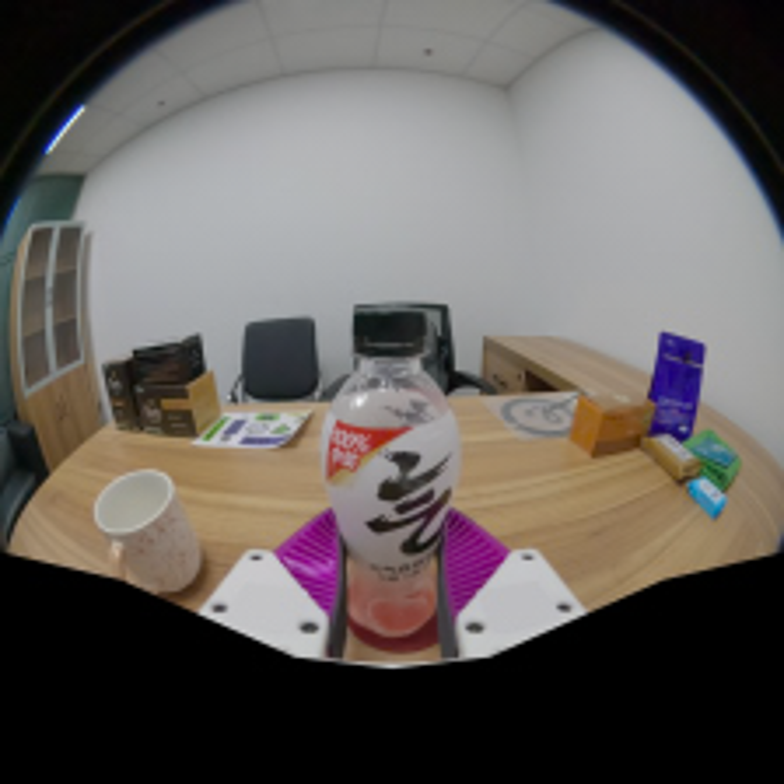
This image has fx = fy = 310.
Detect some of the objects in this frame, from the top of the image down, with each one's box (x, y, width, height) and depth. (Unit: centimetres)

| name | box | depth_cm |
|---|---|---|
| black office chair | [322, 301, 175, 98] | 121.6 |
| black office chair | [228, 318, 94, 84] | 135.1 |
| black and brown box | [133, 332, 73, 53] | 40.5 |
| wooden cabinet | [483, 336, 98, 60] | 104.7 |
| black and brown box | [136, 371, 84, 67] | 42.7 |
| orange-brown box | [570, 396, 84, 62] | 36.0 |

